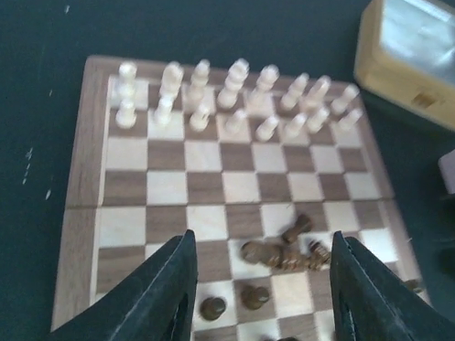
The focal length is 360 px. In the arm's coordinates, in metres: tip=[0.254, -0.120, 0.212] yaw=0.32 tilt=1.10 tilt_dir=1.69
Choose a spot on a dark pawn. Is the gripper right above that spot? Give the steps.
Dark pawn: at (213, 306)
Spot straight below the gripper: (163, 334)
Gap right in the picture ≈ 0.025 m
Gap up in the picture ≈ 0.014 m
Picture right, in the arm's axes = (cos(yaw), sin(yaw)) = (cos(0.32), sin(0.32)) = (0.949, 0.315)
Picture up, in the arm's axes = (-sin(yaw), cos(yaw)) = (-0.315, 0.949)
Move = gap right × picture right + gap up × picture up = 0.025 × (0.949, 0.315) + 0.014 × (-0.315, 0.949) = (0.019, 0.021) m
New position = tip + move = (0.254, -0.120) + (0.019, 0.021) = (0.273, -0.099) m
Length of the move = √(0.019² + 0.021²) = 0.028 m
Lined up (within 0.02 m)? 0.028 ≥ 0.02, so no
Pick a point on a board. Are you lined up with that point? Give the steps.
Board: at (146, 183)
Spot straight below the gripper: (163, 334)
Gap right in the picture ≈ -0.033 m
Gap up in the picture ≈ 0.100 m
Picture right, in the arm's axes = (cos(yaw), sin(yaw)) = (cos(0.32), sin(0.32)) = (0.949, 0.315)
Picture up, in the arm's axes = (-sin(yaw), cos(yaw)) = (-0.315, 0.949)
Move = gap right × picture right + gap up × picture up = -0.033 × (0.949, 0.315) + 0.100 × (-0.315, 0.949) = (-0.063, 0.085) m
New position = tip + move = (0.254, -0.120) + (-0.063, 0.085) = (0.191, -0.035) m
Length of the move = √((-0.063)² + 0.085²) = 0.106 m
Lined up (within 0.02 m)? 0.106 ≥ 0.02, so no
